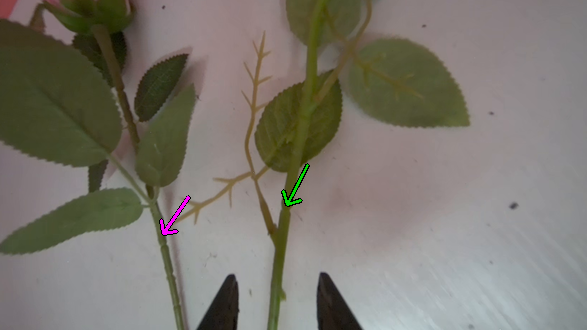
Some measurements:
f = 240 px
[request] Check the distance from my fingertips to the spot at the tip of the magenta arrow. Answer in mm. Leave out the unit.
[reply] 83
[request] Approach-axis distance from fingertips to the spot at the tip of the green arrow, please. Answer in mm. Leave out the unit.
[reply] 35
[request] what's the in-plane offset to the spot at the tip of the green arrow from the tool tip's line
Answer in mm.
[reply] 9 to the right, then 10 up
